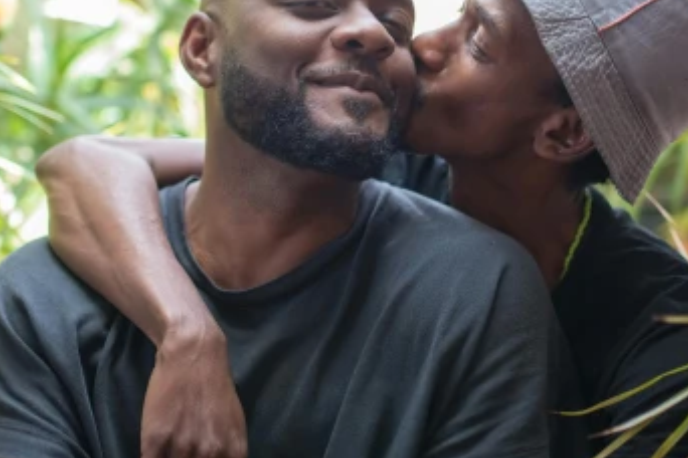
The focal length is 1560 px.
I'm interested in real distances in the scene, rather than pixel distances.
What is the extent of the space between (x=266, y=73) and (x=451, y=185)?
32 cm

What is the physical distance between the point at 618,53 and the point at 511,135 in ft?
0.47

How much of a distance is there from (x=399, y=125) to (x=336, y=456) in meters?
0.36

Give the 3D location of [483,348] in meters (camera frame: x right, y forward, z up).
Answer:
(0.13, 1.49, -0.11)

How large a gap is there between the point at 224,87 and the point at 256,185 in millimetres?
106

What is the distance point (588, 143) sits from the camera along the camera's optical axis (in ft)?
5.42

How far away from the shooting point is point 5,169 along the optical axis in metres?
2.65

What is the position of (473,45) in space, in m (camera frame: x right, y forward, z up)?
(0.14, 1.65, 0.19)

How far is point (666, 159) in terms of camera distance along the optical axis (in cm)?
413

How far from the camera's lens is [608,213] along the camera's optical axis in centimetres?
177

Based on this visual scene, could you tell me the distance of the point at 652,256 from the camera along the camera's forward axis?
1691 millimetres

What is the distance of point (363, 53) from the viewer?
155cm

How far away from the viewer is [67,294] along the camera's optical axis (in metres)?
1.58

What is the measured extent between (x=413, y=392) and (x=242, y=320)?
20 cm

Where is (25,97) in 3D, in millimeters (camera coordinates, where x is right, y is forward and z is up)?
(-609, 2965, 252)

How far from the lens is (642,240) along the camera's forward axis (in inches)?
68.2

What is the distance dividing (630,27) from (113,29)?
218 cm

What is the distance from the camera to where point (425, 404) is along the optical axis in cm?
147
